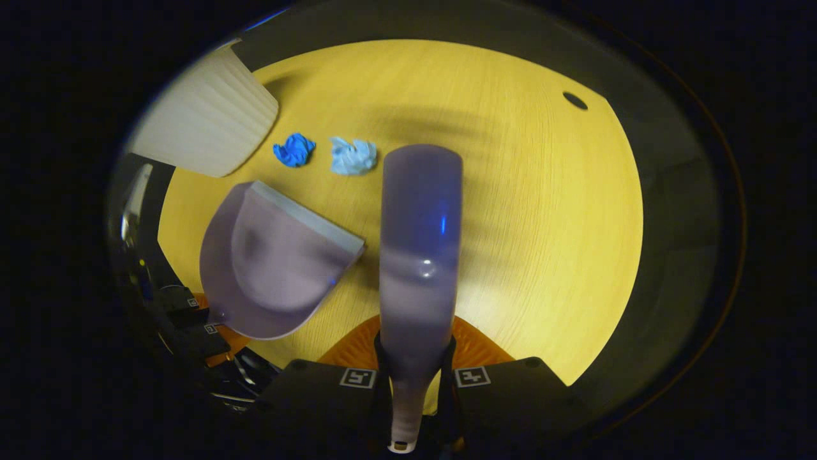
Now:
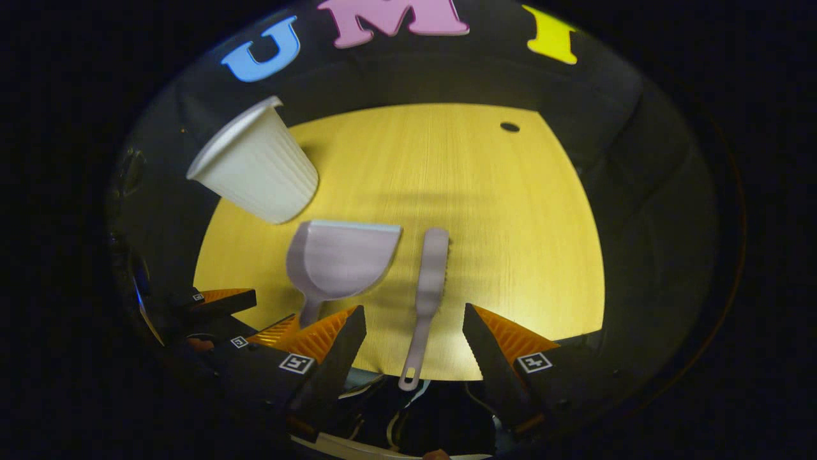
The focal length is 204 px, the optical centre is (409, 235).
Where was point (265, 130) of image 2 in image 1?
moved
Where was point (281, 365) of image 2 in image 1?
on the gripper
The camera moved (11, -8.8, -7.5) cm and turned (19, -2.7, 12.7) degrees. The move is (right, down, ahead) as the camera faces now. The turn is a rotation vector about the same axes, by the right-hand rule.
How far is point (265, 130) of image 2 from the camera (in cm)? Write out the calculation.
Match in image 1: it moved, so can't triangulate
Depth ≈ 18.3 cm
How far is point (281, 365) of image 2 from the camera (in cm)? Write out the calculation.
Match in image 1: it moves with the camera, so can't triangulate
Depth ≈ 5.6 cm
